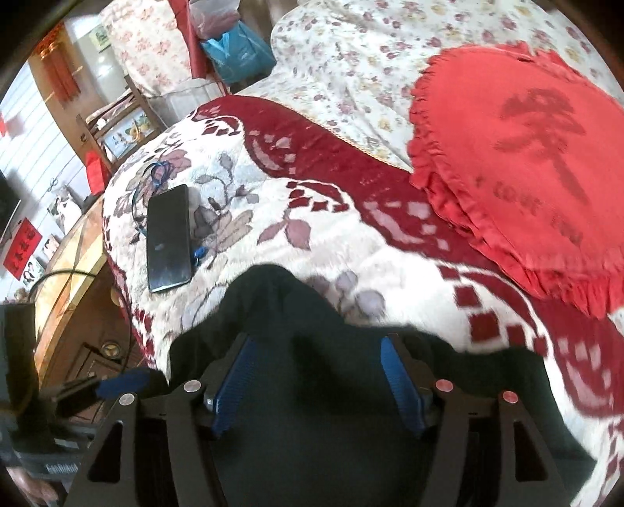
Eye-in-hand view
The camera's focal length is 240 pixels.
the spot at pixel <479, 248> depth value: 196 millimetres
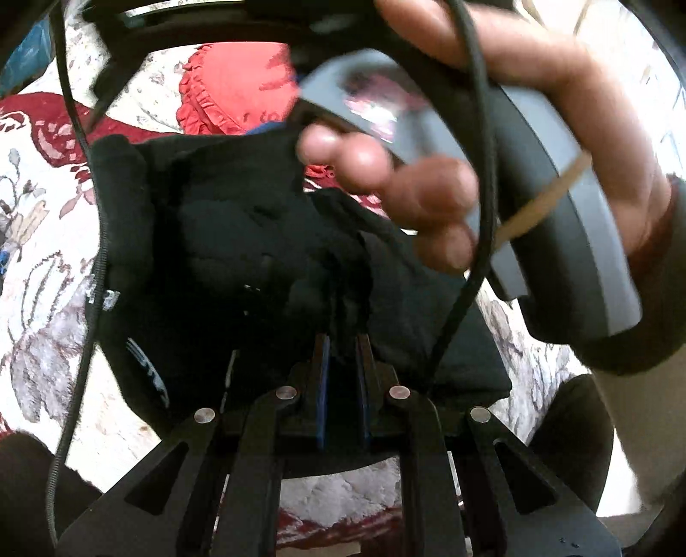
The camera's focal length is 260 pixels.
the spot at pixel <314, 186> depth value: 296 millimetres
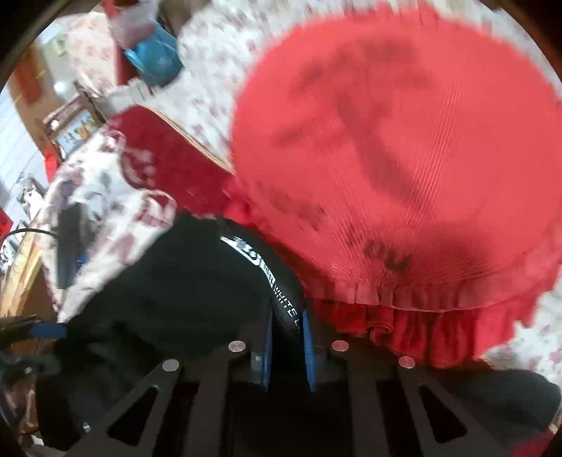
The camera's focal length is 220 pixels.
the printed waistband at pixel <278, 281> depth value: 125 millimetres
